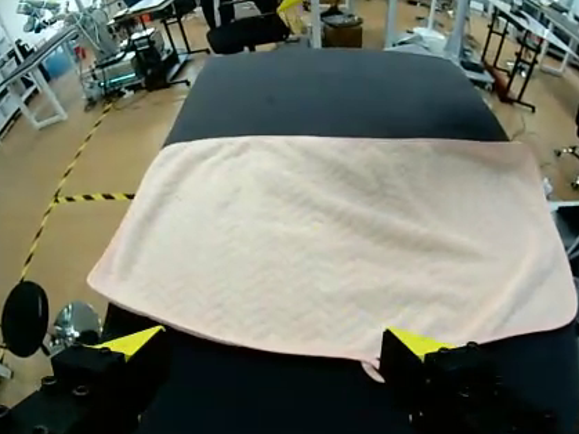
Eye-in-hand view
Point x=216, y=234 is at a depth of 37.3cm.
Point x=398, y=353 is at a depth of 9.3cm.
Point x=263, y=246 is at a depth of 36.1cm.
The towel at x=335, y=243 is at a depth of 35.8cm.
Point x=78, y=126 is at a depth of 185.0cm.
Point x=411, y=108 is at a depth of 50.3cm.
